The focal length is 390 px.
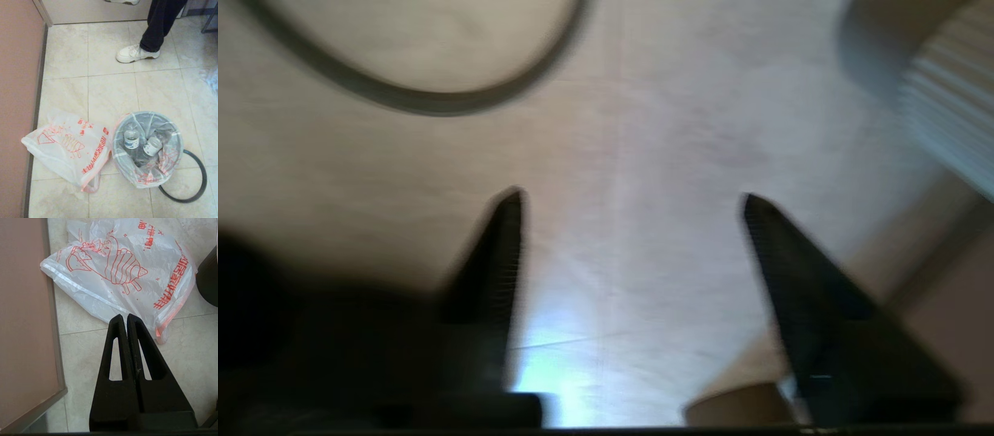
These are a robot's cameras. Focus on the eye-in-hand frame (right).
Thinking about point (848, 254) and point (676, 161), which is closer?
point (676, 161)

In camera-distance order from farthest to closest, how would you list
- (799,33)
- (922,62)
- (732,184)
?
(732,184) → (799,33) → (922,62)

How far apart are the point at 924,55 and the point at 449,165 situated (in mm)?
417

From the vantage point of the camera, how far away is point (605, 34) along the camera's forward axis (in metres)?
0.34

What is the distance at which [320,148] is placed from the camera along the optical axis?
36.5 centimetres

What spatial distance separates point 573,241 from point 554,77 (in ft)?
0.73

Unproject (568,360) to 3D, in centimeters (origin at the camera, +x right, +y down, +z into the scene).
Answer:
(-7.0, 26.0, 71.9)

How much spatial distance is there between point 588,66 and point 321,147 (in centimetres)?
26.3

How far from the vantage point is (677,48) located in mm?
359

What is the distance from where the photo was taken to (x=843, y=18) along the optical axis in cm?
35.4

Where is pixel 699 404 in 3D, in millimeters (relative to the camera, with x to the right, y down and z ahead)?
(230, 462, 961)

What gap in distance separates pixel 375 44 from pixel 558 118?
6.39 inches

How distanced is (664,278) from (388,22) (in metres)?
0.47

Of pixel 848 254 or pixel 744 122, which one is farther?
pixel 848 254

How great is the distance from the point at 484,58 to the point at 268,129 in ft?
0.67

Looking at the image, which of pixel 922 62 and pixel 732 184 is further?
pixel 732 184

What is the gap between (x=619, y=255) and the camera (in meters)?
0.55

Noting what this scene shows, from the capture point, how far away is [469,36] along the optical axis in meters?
0.32

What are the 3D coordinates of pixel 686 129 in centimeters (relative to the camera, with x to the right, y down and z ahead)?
(8.8, -9.7, 42.4)

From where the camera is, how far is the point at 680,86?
38.6 centimetres

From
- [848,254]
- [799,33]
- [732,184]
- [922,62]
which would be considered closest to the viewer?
[922,62]

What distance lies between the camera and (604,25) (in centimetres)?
33.3

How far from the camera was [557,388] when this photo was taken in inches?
31.05
